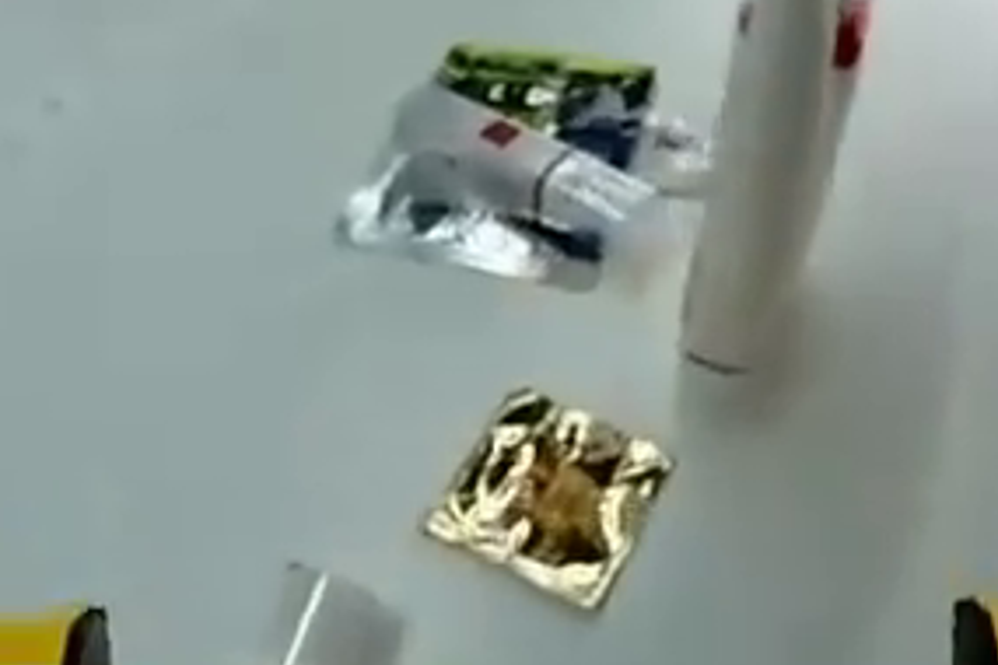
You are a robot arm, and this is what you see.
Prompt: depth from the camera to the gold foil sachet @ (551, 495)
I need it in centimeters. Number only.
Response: 23.8

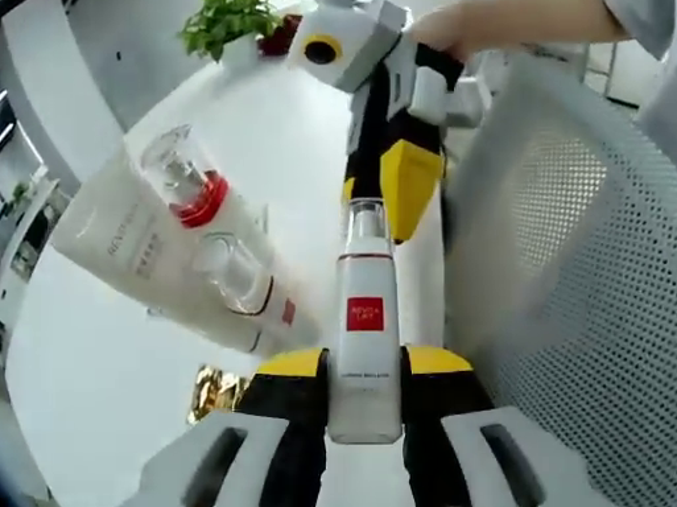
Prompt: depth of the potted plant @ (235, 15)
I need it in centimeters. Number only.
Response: 62.5

